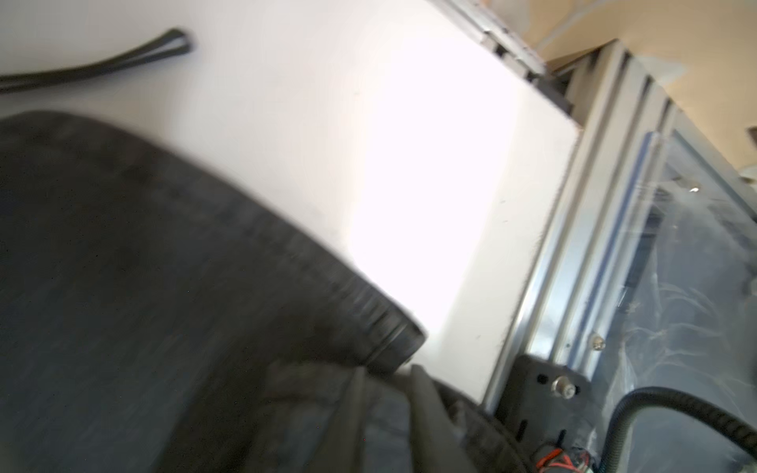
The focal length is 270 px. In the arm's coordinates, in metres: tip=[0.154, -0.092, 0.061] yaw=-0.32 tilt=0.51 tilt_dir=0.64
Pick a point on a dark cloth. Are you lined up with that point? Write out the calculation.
Dark cloth: at (122, 287)
Going straight down, the gripper lands at: (355, 331)
Gap right in the image ≈ -0.094 m
Gap up in the image ≈ 0.030 m
Image right, in the arm's axes = (cos(yaw), sin(yaw)) = (cos(-0.32), sin(-0.32)) = (0.949, -0.315)
Image up, in the arm's axes = (-sin(yaw), cos(yaw)) = (0.315, 0.949)
Move = gap right × image right + gap up × image up = -0.094 × (0.949, -0.315) + 0.030 × (0.315, 0.949) = (-0.080, 0.058) m
Goal = tip + move = (0.154, -0.092) + (-0.080, 0.058) = (0.074, -0.034) m
Distance to move = √((-0.080)² + 0.058²) = 0.099 m
Lined up (within 0.02 m)? 0.099 ≥ 0.02, so no
